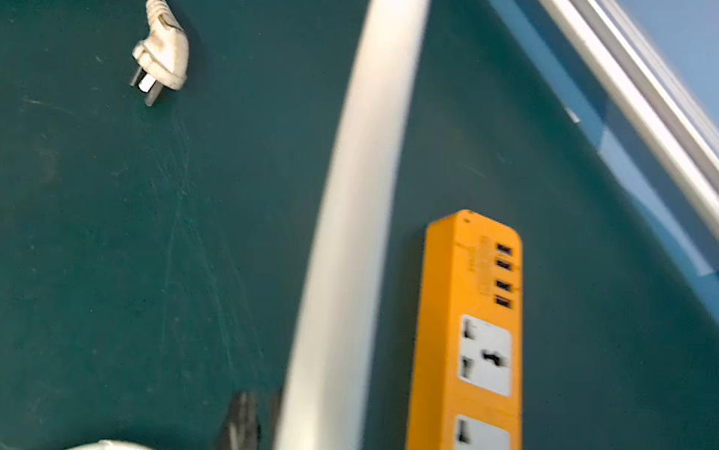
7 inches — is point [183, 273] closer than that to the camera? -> No
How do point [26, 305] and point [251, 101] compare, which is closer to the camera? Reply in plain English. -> It looks like point [26, 305] is nearer.
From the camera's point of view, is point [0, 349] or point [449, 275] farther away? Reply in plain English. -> It would be point [449, 275].
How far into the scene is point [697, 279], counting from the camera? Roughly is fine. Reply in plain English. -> 19 inches, roughly.
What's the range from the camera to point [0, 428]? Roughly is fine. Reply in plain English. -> I'd say 9 inches.
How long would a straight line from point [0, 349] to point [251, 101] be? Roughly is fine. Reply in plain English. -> The distance is about 8 inches.
